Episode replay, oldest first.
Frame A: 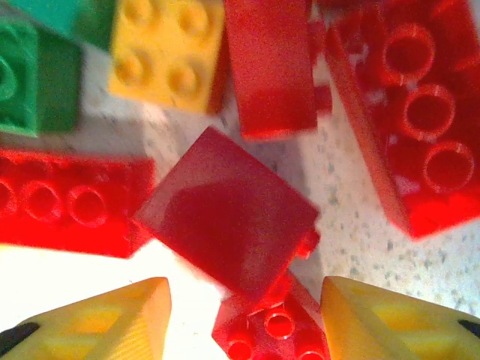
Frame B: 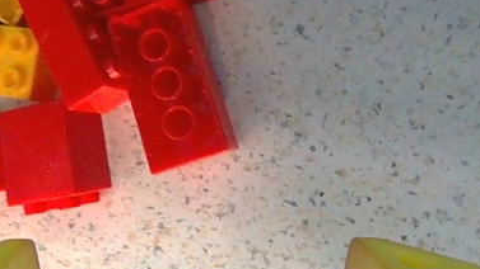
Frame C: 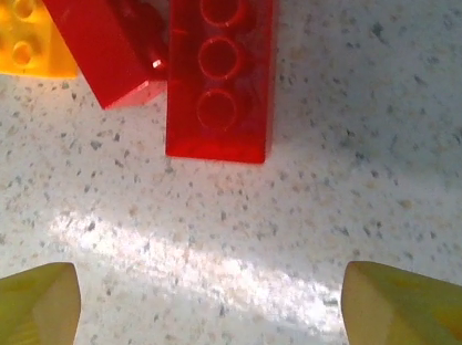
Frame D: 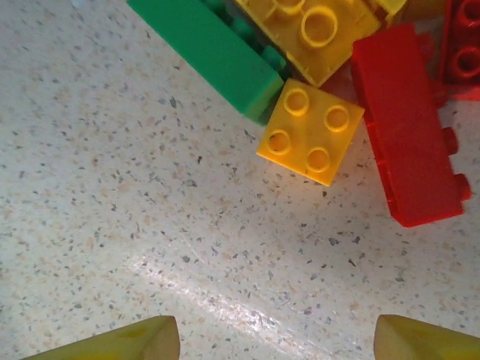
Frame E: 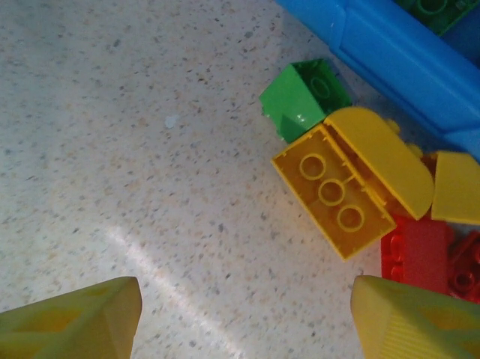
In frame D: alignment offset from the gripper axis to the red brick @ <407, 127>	right 1.7 inches, then up 1.9 inches
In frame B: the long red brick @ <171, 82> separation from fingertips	4.1 inches
